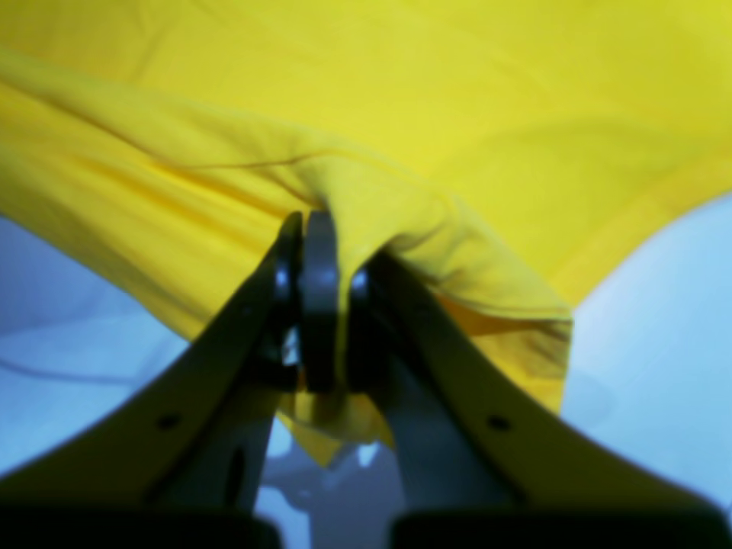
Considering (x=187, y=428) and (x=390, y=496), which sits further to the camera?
(x=390, y=496)

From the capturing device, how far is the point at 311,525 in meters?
0.20

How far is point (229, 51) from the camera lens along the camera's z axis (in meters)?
0.23

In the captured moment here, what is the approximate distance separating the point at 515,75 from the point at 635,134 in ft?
0.18

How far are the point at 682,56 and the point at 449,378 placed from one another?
19.6 cm

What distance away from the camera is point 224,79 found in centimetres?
23.0

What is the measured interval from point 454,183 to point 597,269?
0.07 meters

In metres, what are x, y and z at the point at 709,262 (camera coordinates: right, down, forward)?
(0.134, -0.005, 0.174)

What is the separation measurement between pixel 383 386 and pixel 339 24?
199 mm

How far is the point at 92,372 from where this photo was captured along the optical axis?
0.769 ft

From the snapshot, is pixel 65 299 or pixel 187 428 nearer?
pixel 187 428

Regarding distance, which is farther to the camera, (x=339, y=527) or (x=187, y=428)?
(x=339, y=527)

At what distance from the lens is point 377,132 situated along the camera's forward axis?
8.18 inches

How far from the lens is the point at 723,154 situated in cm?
17.8

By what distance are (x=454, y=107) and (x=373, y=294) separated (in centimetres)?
14.2

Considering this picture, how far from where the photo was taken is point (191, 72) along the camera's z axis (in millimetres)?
234

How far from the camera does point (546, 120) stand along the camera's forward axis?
19.2 centimetres

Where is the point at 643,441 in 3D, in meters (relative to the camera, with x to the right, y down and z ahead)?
(0.109, 0.066, 0.174)

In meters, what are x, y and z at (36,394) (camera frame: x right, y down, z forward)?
(-0.204, 0.075, 0.242)

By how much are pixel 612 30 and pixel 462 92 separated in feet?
0.21

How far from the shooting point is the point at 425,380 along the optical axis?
2.72 inches
